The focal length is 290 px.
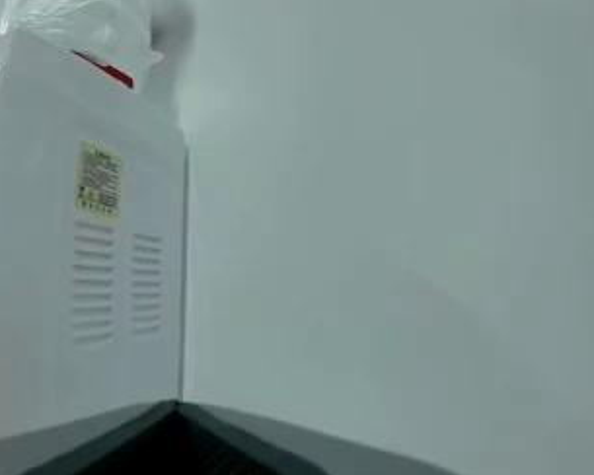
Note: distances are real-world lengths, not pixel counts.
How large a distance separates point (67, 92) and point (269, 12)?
12.36 inches

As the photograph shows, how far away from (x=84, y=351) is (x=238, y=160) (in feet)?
0.922

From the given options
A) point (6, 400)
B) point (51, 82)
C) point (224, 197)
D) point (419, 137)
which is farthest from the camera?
point (224, 197)

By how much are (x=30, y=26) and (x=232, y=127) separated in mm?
326

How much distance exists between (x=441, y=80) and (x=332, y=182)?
0.168m

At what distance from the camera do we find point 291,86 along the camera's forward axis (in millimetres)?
358

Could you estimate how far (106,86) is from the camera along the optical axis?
25.9 cm

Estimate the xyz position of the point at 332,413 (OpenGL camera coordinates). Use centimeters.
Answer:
(4.6, -18.1, -28.9)

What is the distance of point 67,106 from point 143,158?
112mm

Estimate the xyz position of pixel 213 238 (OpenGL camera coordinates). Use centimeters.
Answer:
(-10.2, 0.0, -35.4)

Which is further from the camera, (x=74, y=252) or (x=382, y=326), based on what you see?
(x=382, y=326)

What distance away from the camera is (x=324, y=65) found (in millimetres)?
352

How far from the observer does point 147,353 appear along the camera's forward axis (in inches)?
11.26

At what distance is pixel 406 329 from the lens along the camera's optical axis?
28.8cm

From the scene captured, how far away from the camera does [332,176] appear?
1.084ft

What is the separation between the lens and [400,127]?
32.0 cm

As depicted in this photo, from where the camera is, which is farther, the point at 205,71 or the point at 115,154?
the point at 205,71

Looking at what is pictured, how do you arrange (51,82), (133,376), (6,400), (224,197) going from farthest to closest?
(224,197) > (133,376) > (51,82) > (6,400)

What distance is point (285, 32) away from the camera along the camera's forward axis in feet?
1.226

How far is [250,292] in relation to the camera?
332 mm

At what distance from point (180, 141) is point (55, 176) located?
0.208 meters

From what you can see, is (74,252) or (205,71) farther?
(205,71)

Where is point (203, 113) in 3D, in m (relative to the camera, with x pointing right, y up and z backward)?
(-0.123, 0.178, -0.388)
